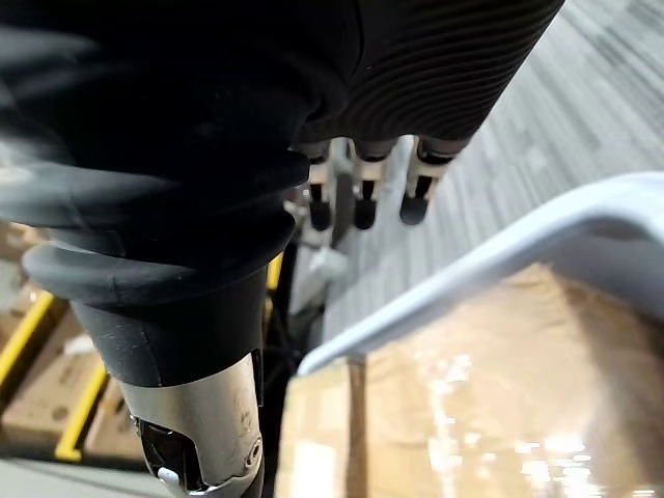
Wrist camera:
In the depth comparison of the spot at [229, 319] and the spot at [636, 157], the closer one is the spot at [229, 319].
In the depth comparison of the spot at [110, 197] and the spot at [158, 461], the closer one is the spot at [110, 197].
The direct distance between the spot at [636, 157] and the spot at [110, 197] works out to 0.837 m.
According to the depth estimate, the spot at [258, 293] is 0.065 m from the camera.
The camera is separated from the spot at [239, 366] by 0.065 m.
